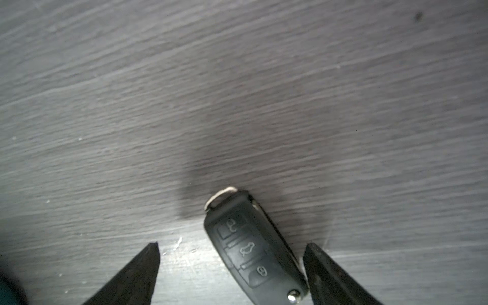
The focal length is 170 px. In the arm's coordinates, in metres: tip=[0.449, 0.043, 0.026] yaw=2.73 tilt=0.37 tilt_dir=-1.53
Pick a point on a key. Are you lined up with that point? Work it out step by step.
Key: at (248, 251)
Going straight down, the gripper lands at: (238, 250)
Error right in the picture ≈ 0.006 m
Error up in the picture ≈ 0.003 m
Picture right, in the arm's axes = (cos(yaw), sin(yaw)) = (cos(2.73), sin(2.73)) = (-0.916, 0.400)
Picture up, in the arm's axes = (-sin(yaw), cos(yaw)) = (-0.400, -0.916)
Move = error right × picture right + error up × picture up = 0.006 × (-0.916, 0.400) + 0.003 × (-0.400, -0.916) = (-0.007, 0.000) m
Goal = tip + move = (0.449, 0.043) + (-0.007, 0.000) = (0.442, 0.043) m
Length of the move = √((-0.007)² + 0.000²) = 0.007 m
Lined up (within 0.02 m)? 0.007 < 0.02, so yes
